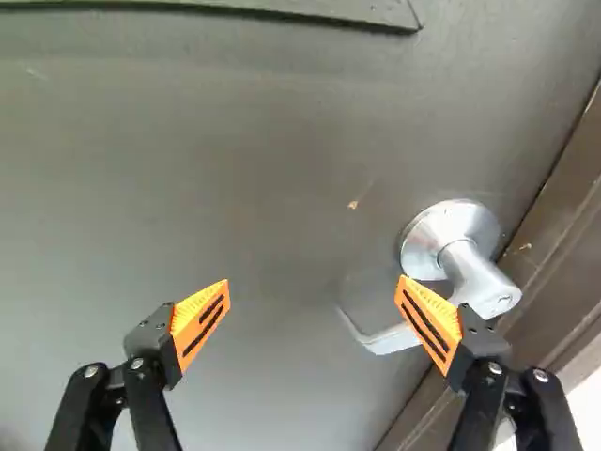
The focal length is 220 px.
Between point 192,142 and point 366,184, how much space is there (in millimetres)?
132

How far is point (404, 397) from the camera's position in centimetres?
34.0

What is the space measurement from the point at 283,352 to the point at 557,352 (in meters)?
0.256

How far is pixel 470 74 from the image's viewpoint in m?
0.141

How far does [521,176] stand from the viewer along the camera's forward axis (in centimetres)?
17.2

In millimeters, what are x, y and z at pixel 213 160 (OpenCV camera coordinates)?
(-71, -55, 167)

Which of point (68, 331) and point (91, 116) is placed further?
point (68, 331)

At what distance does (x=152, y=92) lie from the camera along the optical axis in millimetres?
146

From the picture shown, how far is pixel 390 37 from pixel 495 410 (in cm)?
19.5

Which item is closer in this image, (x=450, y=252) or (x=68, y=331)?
(x=450, y=252)

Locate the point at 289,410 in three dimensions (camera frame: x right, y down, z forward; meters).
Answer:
(-0.030, 0.276, 0.351)

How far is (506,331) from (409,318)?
12.2cm

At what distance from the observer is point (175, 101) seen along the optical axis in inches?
5.84

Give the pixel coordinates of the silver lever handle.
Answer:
[377, 340]

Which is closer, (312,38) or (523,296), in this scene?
(312,38)

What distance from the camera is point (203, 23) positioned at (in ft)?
0.425

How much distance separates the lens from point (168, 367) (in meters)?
0.113

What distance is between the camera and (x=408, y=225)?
0.193 metres
